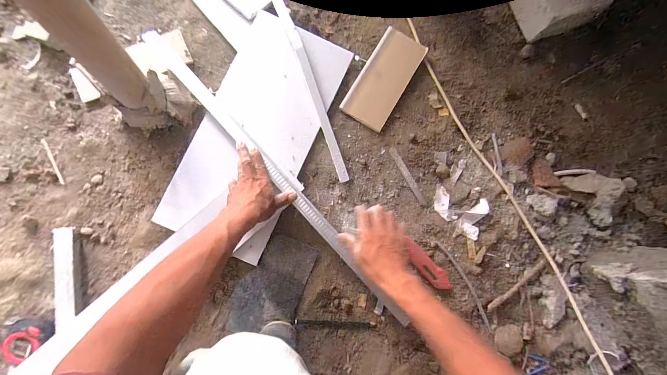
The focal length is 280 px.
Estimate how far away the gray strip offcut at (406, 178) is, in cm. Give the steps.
Edges: (390, 147), (425, 205)
Actual size ≈ 14.2 cm
Apparent size = √((425 − 390)² + (205 − 147)²) = 68 px
Distance from the camera = focal length × actual size ÷ apparent size = 280 × 14.2 ÷ 68 = 58.5 cm
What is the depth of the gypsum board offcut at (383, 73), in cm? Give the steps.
Edges: (408, 36), (357, 121)
Actual size ≈ 21.0 cm
Apparent size = √((408 − 357)² + (121 − 36)²) = 99 px
Distance from the camera = focal length × actual size ÷ apparent size = 280 × 21.0 ÷ 99 = 59.4 cm
